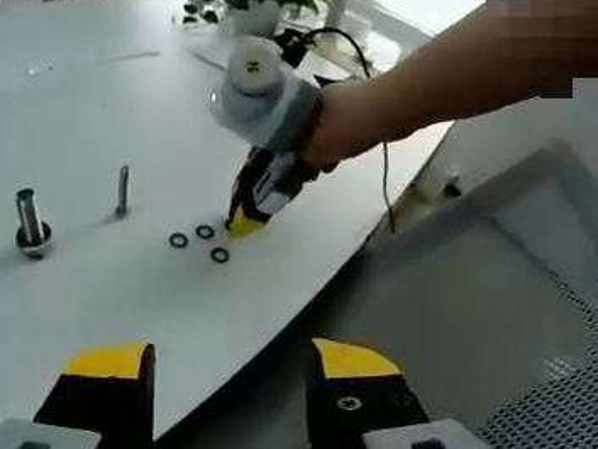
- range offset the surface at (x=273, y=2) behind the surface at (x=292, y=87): 72.7 centimetres
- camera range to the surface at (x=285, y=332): 32.7 centimetres
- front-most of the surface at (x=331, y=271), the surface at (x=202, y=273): the surface at (x=202, y=273)
